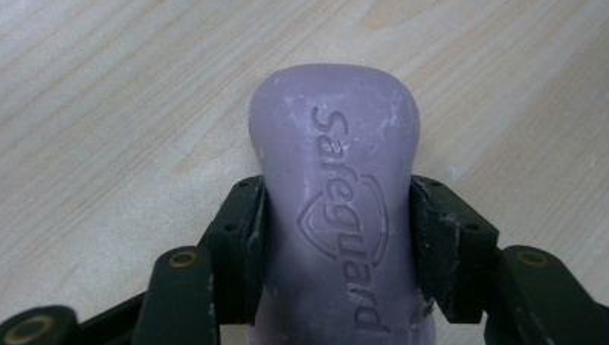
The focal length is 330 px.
- point (357, 281) vs point (142, 80) nearer: point (357, 281)
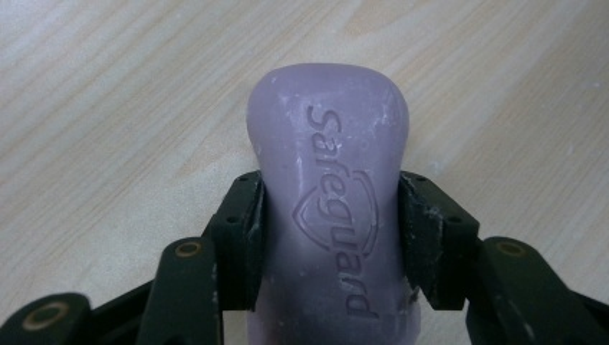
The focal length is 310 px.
- point (108, 53) vs the purple Safeguard soap bar @ (331, 194) nearer: the purple Safeguard soap bar @ (331, 194)
